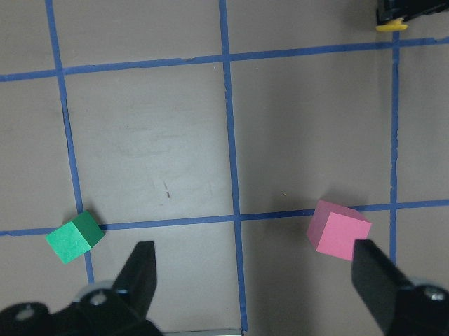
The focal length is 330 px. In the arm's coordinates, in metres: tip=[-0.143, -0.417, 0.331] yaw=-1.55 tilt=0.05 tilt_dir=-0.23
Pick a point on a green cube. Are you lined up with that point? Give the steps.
Green cube: pixel (72, 239)
Going straight down, the gripper lands at: (240, 158)
Gap right in the picture ≈ -0.234 m
Gap up in the picture ≈ -0.104 m
Picture right, in the arm's axes = (cos(yaw), sin(yaw)) = (cos(-1.55), sin(-1.55)) = (0.021, -1.000)
Picture up, in the arm's axes = (-sin(yaw), cos(yaw)) = (1.000, 0.021)
Move = gap right × picture right + gap up × picture up = -0.234 × (0.021, -1.000) + (-0.104) × (1.000, 0.021) = (-0.109, 0.232) m
Goal = tip + move = (-0.143, -0.417) + (-0.109, 0.232) = (-0.252, -0.185) m
Length of the move = √((-0.109)² + 0.232²) = 0.256 m
Lined up (within 0.02 m)? 0.256 ≥ 0.02, so no
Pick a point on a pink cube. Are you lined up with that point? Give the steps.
Pink cube: pixel (335, 227)
Going straight down, the gripper lands at: (240, 158)
Gap right in the picture ≈ 0.126 m
Gap up in the picture ≈ -0.087 m
Picture right, in the arm's axes = (cos(yaw), sin(yaw)) = (cos(-1.55), sin(-1.55)) = (0.021, -1.000)
Picture up, in the arm's axes = (-sin(yaw), cos(yaw)) = (1.000, 0.021)
Move = gap right × picture right + gap up × picture up = 0.126 × (0.021, -1.000) + (-0.087) × (1.000, 0.021) = (-0.084, -0.128) m
Goal = tip + move = (-0.143, -0.417) + (-0.084, -0.128) = (-0.227, -0.545) m
Length of the move = √((-0.084)² + (-0.128)²) = 0.153 m
Lined up (within 0.02 m)? 0.153 ≥ 0.02, so no
